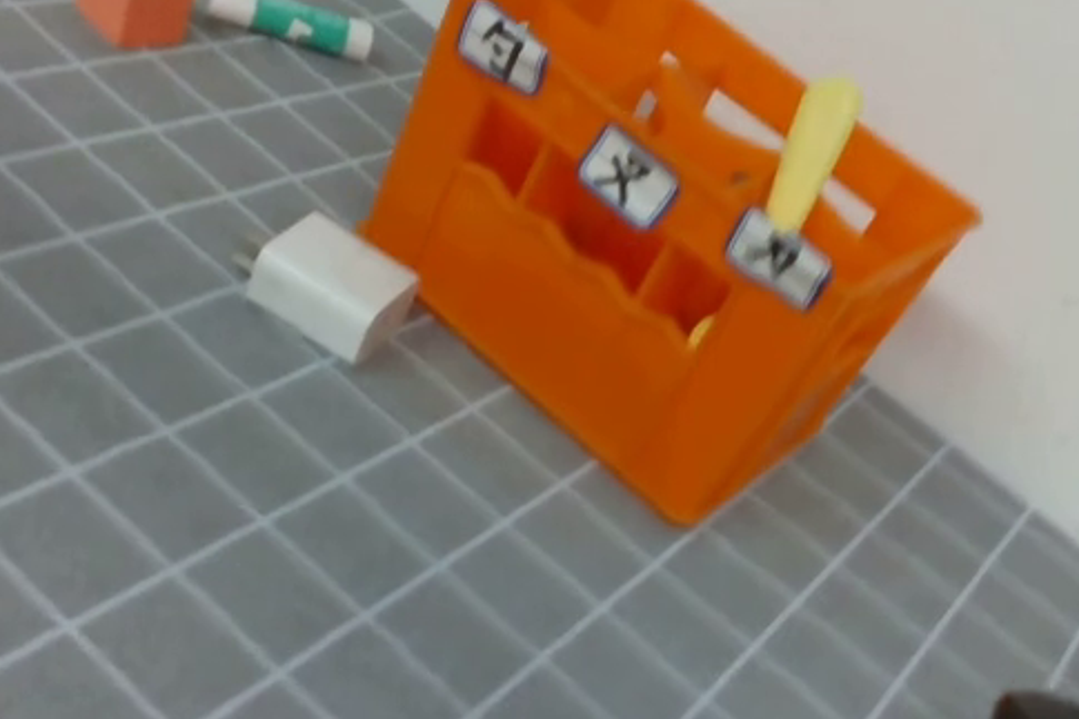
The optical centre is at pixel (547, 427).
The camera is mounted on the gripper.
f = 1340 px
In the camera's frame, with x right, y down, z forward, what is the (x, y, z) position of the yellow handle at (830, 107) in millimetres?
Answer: (98, -112, 474)
